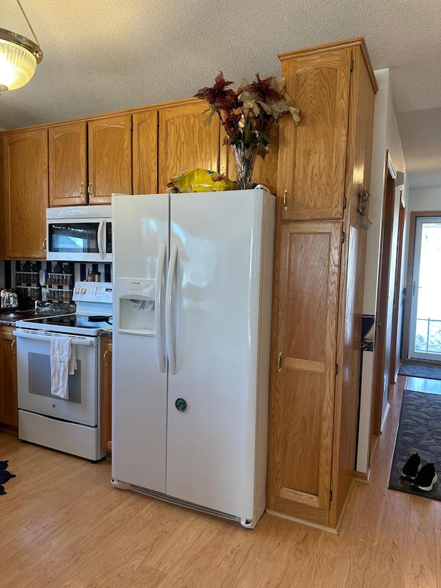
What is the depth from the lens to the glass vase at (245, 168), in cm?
216.4
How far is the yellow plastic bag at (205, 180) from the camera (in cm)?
223.0
